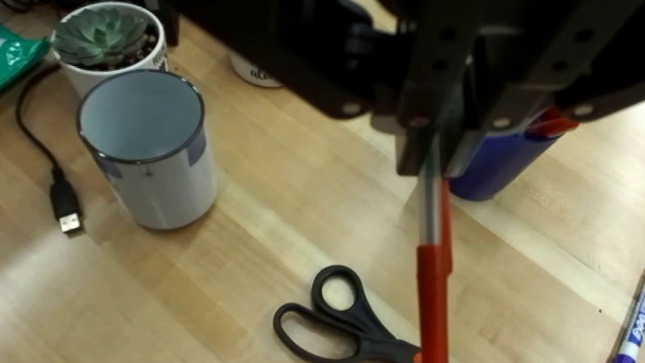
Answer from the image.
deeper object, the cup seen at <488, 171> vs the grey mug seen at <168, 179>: the cup
